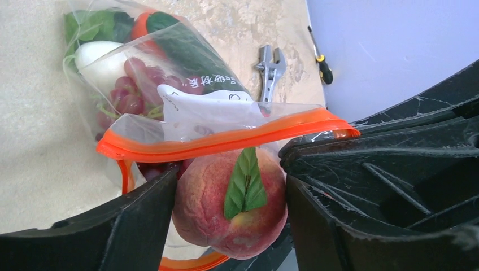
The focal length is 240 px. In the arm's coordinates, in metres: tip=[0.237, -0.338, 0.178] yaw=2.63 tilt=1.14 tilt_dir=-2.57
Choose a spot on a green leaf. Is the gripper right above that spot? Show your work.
Green leaf: at (245, 197)
Going straight down, the gripper lands at: (230, 176)
Gap right in the image ≈ -0.016 m (measured parallel to the ground, though from here the point appears right of the landing spot)
Gap up in the image ≈ -0.008 m
Image right, in the arm's axes = (cos(yaw), sin(yaw)) = (cos(2.63), sin(2.63)) = (-0.872, 0.490)
Image up, in the arm's axes = (-sin(yaw), cos(yaw)) = (-0.490, -0.872)
Move = gap right × image right + gap up × image up = -0.016 × (-0.872, 0.490) + (-0.008) × (-0.490, -0.872) = (0.018, -0.001) m
Target = tip + move = (0.237, -0.338) + (0.018, -0.001) = (0.255, -0.339) m
Length of the move = √(0.018² + (-0.001)²) = 0.018 m
Lined up (within 0.02 m)? 0.018 < 0.02, so yes
